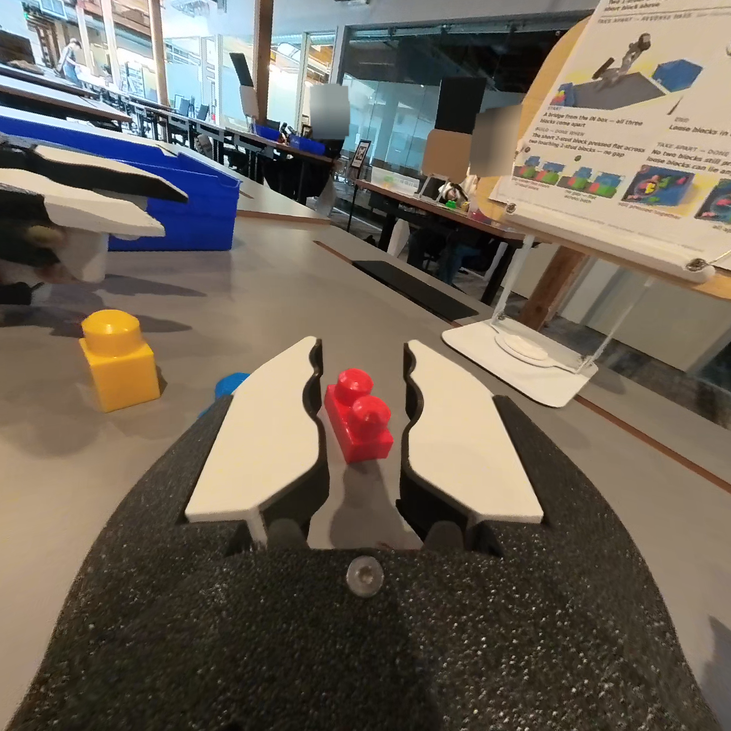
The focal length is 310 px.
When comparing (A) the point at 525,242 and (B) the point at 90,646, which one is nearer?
(B) the point at 90,646

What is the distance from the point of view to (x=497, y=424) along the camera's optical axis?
8.2 cm

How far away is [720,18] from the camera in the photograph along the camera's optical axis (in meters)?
0.286

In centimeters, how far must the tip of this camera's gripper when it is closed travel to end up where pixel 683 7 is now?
49.3

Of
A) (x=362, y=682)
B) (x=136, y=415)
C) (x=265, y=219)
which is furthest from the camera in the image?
(x=265, y=219)

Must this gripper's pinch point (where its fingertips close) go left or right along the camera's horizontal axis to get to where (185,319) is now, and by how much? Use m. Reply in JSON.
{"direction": "left", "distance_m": 0.177}

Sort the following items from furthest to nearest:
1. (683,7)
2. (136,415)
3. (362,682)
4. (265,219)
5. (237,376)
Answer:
1. (265,219)
2. (683,7)
3. (136,415)
4. (237,376)
5. (362,682)

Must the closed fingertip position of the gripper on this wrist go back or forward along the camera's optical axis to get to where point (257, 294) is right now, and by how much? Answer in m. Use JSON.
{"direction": "forward", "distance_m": 0.246}

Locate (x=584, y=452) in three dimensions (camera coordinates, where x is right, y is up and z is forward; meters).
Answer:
(0.204, -0.081, 0.285)

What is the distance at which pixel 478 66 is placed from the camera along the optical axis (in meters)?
3.642

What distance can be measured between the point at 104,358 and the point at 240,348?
11.2cm

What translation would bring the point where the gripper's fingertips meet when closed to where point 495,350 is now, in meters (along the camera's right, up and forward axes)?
(0.178, 0.010, 0.275)

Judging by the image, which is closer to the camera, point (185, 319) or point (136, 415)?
point (136, 415)

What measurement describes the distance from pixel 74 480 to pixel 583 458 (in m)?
0.367

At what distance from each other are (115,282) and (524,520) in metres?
0.416

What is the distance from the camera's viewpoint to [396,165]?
15.210ft

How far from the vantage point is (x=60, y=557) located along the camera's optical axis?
0.433ft

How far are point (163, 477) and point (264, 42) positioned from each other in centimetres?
589.6

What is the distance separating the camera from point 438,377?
10.0 centimetres

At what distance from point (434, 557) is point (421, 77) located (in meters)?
5.662

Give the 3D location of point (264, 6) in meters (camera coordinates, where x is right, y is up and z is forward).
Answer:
(-1.252, 4.427, 3.784)

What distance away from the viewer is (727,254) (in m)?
0.276

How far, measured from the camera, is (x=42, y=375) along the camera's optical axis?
0.206 m

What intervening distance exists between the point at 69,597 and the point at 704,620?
30.1cm

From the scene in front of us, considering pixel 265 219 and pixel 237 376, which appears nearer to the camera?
pixel 237 376

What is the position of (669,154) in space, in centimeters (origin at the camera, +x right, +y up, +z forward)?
(30.3, 21.0, 30.5)

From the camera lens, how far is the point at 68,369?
0.215 m
